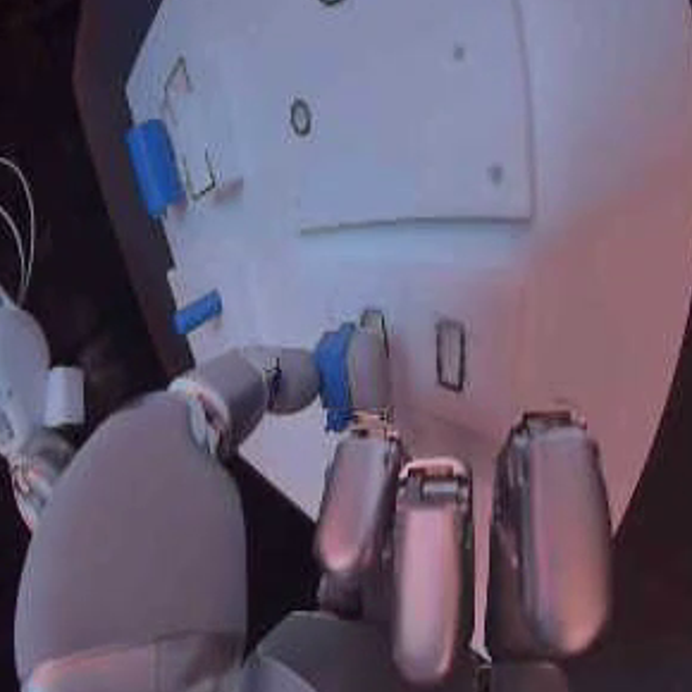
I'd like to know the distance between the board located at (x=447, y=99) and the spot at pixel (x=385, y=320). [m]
About 0.076 metres, straight-line.
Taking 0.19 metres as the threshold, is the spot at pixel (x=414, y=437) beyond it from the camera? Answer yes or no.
no
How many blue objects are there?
There are three blue objects.
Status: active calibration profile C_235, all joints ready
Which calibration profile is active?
C_235
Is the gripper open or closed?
The gripper is closed around a blue object.
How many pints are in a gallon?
Eight pints
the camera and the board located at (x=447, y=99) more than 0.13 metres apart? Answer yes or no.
no
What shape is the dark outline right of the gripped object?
A narrow rectangle
